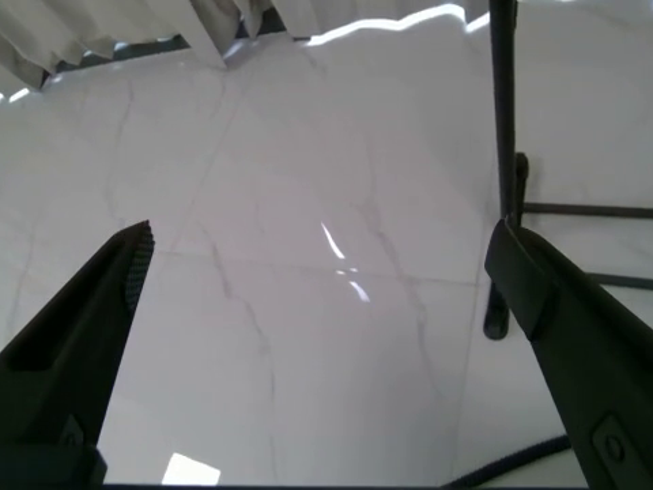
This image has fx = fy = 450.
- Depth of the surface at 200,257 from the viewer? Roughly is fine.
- Approx. 1142 mm.
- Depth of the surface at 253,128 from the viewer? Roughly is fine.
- Approx. 1331 mm.
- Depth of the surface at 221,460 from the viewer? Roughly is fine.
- Approx. 864 mm.
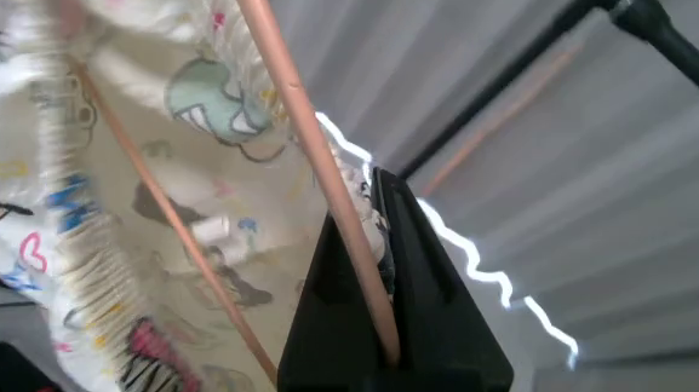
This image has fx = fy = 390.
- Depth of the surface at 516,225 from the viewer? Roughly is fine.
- Approx. 1509 mm.
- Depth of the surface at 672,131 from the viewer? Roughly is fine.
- Approx. 1078 mm.
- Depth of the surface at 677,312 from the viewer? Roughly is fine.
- Approx. 1410 mm.
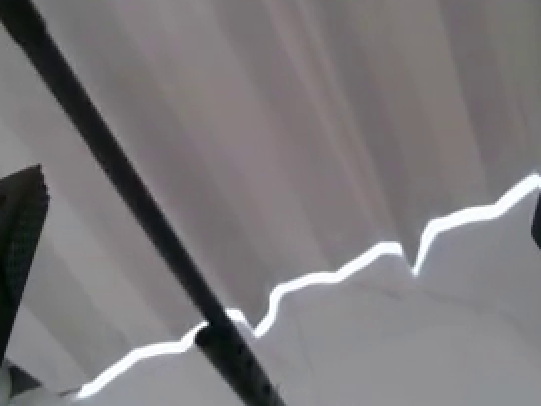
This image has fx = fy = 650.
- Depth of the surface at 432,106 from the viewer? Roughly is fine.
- Approx. 1411 mm.
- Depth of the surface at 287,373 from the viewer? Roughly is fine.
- Approx. 1474 mm.
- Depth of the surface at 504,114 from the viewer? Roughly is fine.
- Approx. 1462 mm.
